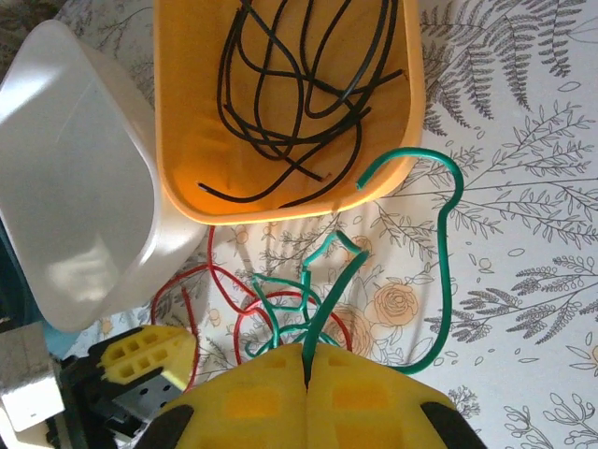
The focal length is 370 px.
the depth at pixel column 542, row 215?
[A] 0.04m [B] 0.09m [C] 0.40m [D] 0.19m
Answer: [D] 0.19m
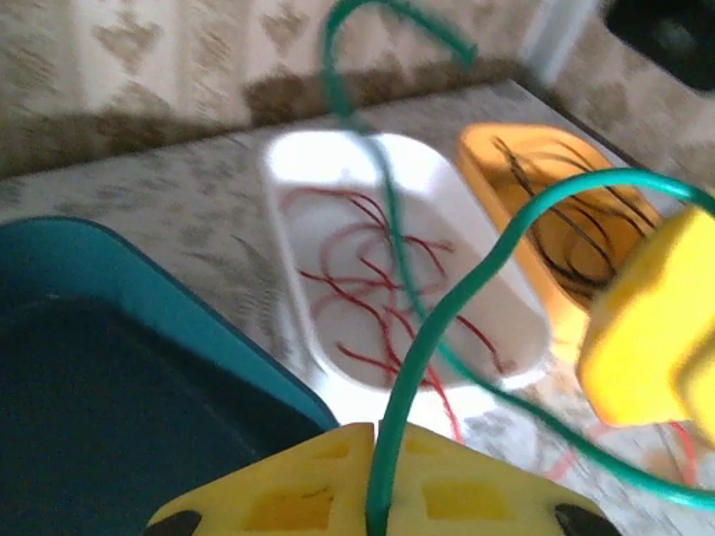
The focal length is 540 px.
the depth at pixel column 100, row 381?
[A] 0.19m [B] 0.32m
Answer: [B] 0.32m
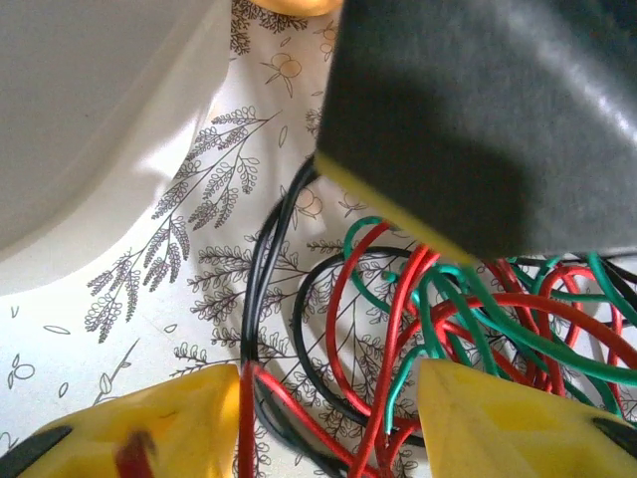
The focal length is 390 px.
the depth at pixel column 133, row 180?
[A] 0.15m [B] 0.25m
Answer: [A] 0.15m
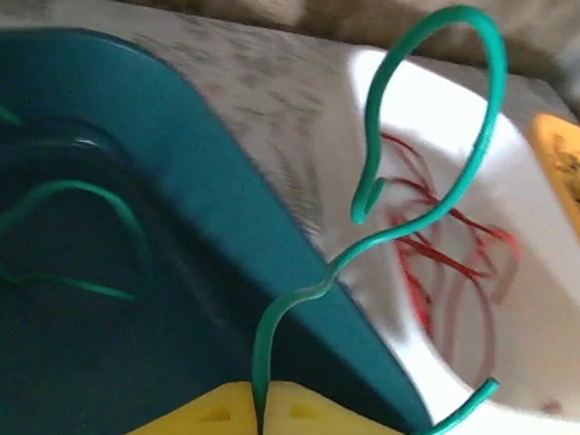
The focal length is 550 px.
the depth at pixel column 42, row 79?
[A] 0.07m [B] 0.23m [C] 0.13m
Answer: [B] 0.23m
